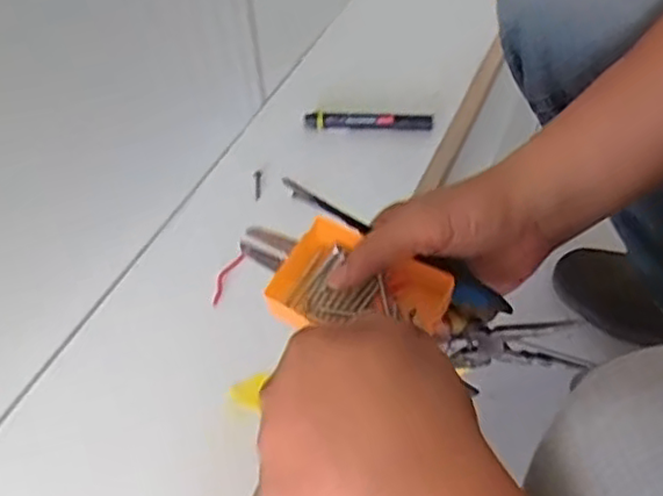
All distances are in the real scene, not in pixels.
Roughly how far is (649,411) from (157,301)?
435 mm

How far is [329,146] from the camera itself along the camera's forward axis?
681mm

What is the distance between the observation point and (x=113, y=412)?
54.2 centimetres

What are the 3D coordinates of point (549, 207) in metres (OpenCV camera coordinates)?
(0.126, -0.023, 0.407)

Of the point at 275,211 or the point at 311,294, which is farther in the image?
the point at 275,211

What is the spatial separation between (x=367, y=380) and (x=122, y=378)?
32.4 centimetres

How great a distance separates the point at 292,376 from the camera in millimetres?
311

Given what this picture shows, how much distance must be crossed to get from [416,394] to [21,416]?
352 millimetres

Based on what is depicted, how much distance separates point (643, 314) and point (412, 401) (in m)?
0.499

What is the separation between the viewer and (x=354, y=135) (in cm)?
68.9

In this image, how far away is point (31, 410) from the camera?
51.7cm

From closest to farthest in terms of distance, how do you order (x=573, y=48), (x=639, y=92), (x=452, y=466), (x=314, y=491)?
(x=452, y=466), (x=314, y=491), (x=639, y=92), (x=573, y=48)

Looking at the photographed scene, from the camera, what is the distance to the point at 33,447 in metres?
0.506

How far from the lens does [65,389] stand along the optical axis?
0.534 metres

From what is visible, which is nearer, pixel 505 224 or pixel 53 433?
pixel 505 224

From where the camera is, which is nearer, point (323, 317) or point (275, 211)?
point (323, 317)

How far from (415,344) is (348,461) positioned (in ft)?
0.194

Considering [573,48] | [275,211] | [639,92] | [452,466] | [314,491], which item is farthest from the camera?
[275,211]

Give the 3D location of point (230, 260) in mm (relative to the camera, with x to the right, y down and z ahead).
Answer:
(-87, 11, 609)

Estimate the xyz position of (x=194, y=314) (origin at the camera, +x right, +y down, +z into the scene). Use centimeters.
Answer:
(-11.6, 5.6, 59.9)

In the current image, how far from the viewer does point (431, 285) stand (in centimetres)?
39.9

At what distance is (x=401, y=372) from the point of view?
0.960ft

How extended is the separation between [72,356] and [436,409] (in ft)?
1.191
